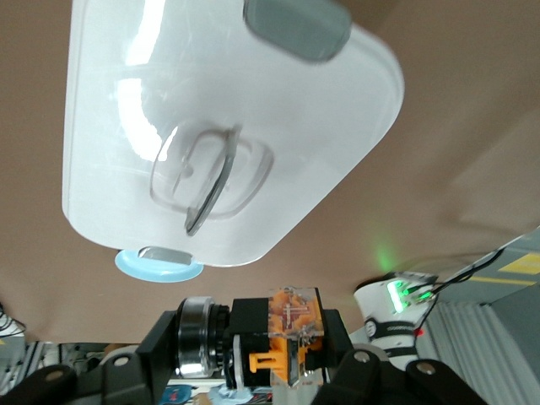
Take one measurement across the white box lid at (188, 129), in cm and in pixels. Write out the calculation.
Real size ~ 25.2 cm
Edges: (64, 122), (377, 142)
Apparent size = sqrt((377 - 64)**2 + (142 - 122)**2) = 314 px
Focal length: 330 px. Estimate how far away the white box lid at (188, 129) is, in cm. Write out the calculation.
Distance = focal length * real size / apparent size = 330 * 25.2 / 314 = 26.5 cm
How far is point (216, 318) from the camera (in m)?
0.141
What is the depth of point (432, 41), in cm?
37.0
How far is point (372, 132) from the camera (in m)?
0.269
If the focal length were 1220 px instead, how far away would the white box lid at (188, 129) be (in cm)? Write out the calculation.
Distance = focal length * real size / apparent size = 1220 * 25.2 / 314 = 97.9 cm
